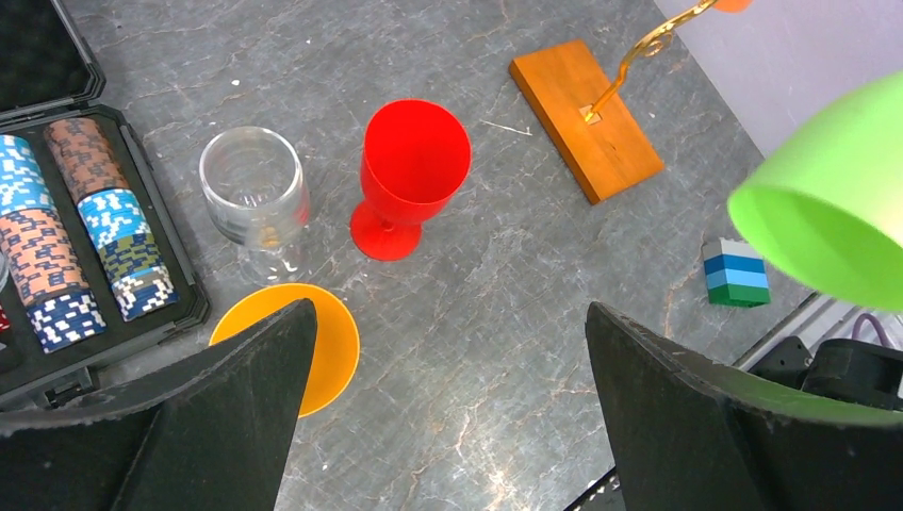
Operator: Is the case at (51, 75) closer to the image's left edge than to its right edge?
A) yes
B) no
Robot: A) yes
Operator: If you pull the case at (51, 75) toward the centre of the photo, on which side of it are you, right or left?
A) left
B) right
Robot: B) right
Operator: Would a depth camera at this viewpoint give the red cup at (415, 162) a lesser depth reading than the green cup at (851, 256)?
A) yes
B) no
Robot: B) no
